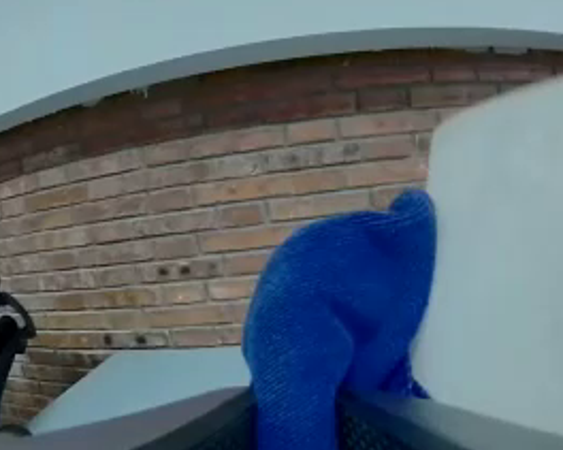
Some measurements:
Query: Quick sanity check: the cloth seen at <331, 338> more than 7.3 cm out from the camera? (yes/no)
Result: Yes.
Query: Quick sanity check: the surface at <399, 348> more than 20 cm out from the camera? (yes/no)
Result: No.
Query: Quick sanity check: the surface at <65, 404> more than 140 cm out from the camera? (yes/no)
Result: No.
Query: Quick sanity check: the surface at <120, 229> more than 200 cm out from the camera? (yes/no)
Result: No.
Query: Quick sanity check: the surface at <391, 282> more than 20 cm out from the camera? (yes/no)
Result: No.
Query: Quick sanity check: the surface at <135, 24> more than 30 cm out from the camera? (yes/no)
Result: Yes.
